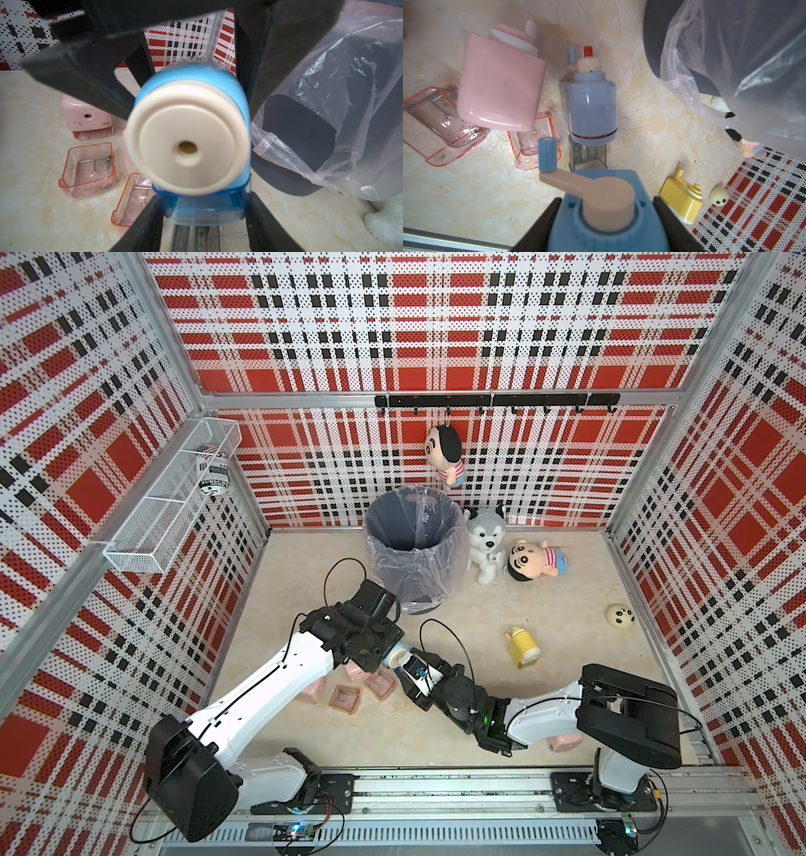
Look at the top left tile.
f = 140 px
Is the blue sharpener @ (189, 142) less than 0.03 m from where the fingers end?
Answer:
no
